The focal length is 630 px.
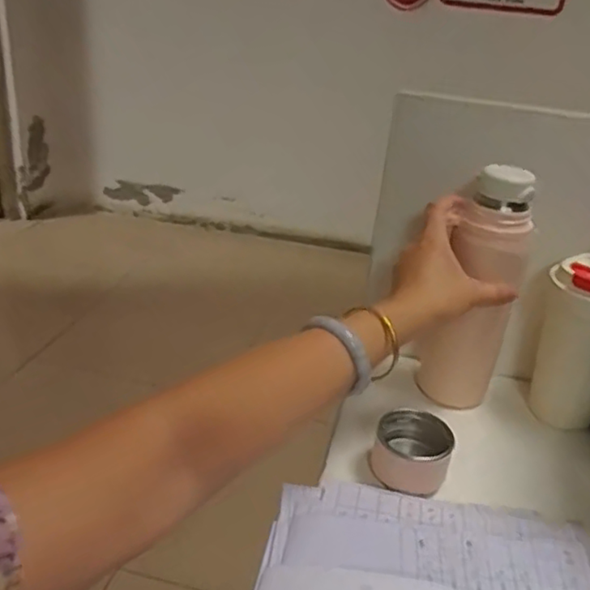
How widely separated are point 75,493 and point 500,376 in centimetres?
46.3

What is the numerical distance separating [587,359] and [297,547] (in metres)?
0.303

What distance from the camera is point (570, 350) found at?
0.552 m

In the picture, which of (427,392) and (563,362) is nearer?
(563,362)

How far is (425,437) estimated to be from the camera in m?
0.527

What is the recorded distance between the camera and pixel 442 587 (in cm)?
40.6

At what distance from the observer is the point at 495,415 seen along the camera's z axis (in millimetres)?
608

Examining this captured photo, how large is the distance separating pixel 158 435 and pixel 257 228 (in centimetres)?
265.7

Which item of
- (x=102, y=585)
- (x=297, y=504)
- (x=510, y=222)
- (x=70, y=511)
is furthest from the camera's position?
(x=102, y=585)

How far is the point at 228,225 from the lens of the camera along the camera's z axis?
113.48 inches

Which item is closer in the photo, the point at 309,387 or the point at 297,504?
the point at 309,387

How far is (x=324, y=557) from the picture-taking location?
0.431m

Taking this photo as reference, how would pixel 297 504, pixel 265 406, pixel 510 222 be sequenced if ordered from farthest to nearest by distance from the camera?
pixel 510 222, pixel 297 504, pixel 265 406

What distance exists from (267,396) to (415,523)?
0.167 meters

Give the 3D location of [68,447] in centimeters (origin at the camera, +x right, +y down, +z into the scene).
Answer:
(-11.3, 7.6, 31.3)

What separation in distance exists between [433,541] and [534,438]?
194 mm

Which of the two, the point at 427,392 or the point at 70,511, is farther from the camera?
the point at 427,392

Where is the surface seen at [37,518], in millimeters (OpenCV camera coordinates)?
(-120, 104, 291)

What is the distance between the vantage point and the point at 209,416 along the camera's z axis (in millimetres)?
366

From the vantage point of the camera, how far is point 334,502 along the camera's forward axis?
19.16 inches

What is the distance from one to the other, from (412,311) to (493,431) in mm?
183

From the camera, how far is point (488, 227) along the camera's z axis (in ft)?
1.745

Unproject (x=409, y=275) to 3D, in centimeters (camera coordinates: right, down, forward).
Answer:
(9.4, -1.6, 51.2)
